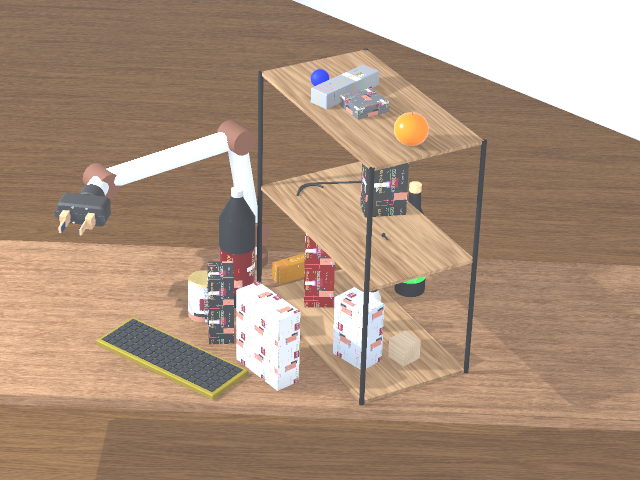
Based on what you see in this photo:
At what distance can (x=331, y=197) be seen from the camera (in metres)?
4.306

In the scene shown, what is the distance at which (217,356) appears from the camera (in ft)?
13.933

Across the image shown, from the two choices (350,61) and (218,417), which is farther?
(218,417)

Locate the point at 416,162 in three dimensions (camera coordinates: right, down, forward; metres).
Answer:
(0.371, -0.298, 6.961)

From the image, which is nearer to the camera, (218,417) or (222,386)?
(222,386)

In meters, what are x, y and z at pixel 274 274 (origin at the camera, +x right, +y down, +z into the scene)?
(-0.114, 0.087, 4.553)

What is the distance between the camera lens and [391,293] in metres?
4.525

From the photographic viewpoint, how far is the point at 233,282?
422.9cm

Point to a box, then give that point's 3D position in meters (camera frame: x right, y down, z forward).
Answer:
(352, 328), at (0.075, 0.205, 4.190)

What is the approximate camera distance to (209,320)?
4.278 m

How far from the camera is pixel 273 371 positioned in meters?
4.144

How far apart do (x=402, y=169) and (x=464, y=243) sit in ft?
7.559

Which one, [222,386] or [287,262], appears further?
[287,262]

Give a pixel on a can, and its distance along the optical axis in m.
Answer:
(198, 296), 4.348 m

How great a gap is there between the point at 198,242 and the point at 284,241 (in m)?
0.305

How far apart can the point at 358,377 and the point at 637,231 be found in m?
2.606

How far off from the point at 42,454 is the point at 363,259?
169.0cm

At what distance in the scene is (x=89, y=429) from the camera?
5469 mm

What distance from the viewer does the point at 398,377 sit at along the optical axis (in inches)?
165.42
